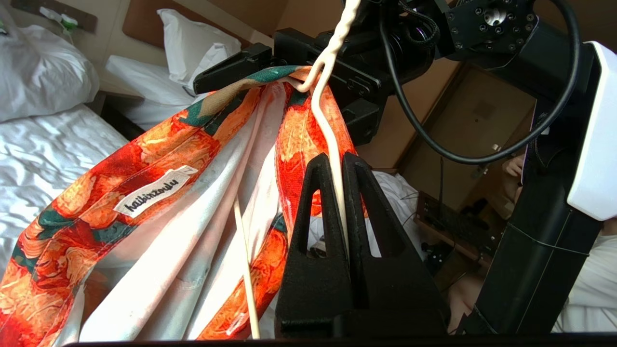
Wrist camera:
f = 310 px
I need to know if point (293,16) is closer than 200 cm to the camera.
No

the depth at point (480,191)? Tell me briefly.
Estimated at 413 cm.

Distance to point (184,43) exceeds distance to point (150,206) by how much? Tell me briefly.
Something like 187 cm.

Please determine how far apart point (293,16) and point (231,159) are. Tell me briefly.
Best guess: 321 cm.

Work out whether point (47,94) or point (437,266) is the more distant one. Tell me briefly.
My answer is point (437,266).

